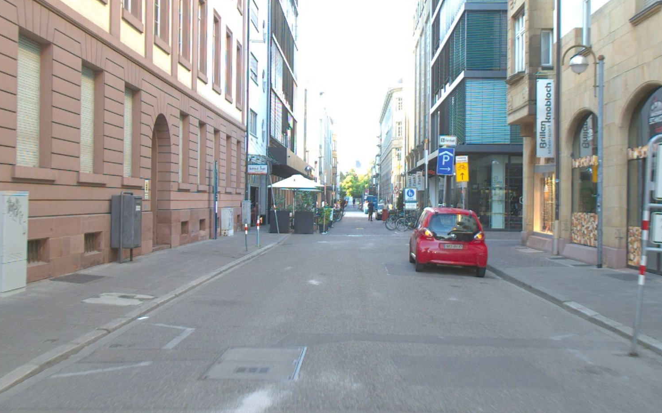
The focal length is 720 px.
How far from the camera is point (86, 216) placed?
1462 cm

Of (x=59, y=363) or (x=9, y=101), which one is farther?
(x=9, y=101)

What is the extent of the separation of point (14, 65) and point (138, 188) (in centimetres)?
678

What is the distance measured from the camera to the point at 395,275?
617 inches

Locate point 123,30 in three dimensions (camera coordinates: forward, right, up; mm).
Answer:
(16977, -4906, 3992)

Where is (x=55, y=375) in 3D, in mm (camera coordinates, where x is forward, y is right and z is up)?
(6726, -2568, -1507)

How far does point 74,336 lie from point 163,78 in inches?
502

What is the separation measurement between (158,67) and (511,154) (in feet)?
71.8

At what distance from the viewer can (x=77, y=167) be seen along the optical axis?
14.1m

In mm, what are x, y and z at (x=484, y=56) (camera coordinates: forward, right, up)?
(36540, 7821, 7314)

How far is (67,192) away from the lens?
44.9ft

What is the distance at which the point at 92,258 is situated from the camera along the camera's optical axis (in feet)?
48.9

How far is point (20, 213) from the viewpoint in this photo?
10878 mm

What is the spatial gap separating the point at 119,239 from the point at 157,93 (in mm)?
5294

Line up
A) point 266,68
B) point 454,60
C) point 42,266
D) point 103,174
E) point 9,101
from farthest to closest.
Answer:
point 266,68
point 454,60
point 103,174
point 42,266
point 9,101

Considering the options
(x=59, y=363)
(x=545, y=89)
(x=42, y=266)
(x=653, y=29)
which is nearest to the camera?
(x=59, y=363)

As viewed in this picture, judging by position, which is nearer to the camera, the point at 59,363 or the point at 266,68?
the point at 59,363

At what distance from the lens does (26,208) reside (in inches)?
436

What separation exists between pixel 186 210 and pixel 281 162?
842 inches

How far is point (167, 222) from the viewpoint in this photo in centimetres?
2139

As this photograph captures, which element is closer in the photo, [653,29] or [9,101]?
[9,101]

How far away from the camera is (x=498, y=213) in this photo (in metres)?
36.9

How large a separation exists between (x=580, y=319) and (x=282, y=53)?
44.0 meters
